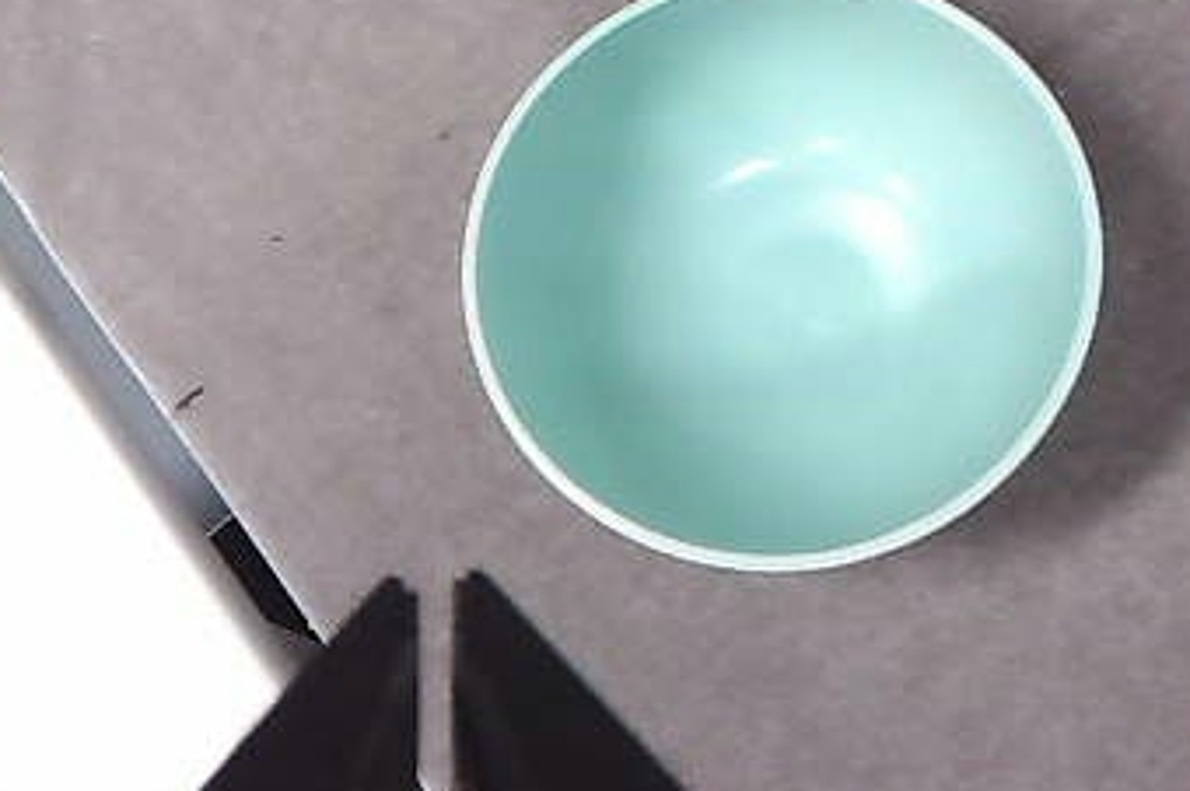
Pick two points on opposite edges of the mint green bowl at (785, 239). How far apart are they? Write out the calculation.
Actual span ≈ 12.0 cm
Opposite edges: (463, 267), (1100, 267)
Apparent span = 1100 - 463 = 637 px
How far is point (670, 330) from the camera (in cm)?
35.4
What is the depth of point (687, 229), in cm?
35.7
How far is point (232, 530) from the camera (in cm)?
38.3
